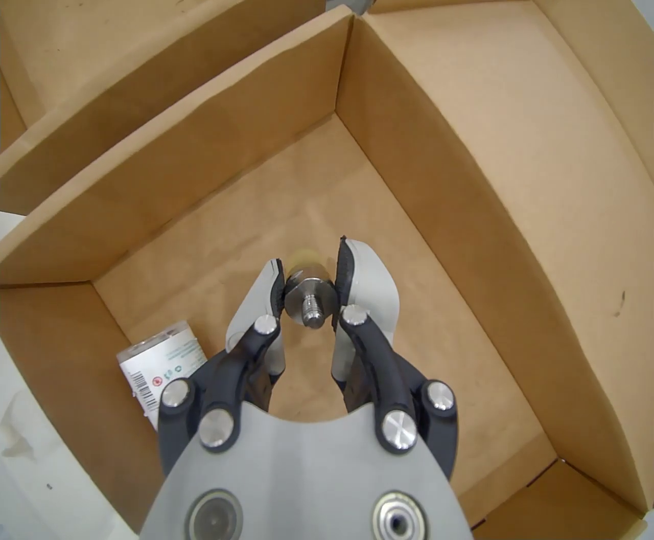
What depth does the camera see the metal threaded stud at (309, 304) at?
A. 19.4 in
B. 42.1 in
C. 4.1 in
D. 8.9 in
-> C.
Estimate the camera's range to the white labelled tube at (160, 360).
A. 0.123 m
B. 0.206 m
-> A.
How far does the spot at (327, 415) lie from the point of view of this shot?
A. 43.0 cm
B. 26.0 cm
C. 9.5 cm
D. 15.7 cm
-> D.
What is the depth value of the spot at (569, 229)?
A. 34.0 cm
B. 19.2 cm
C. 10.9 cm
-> C.
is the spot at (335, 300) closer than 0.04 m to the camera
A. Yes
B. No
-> B.
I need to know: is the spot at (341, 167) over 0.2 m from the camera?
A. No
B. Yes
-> A.
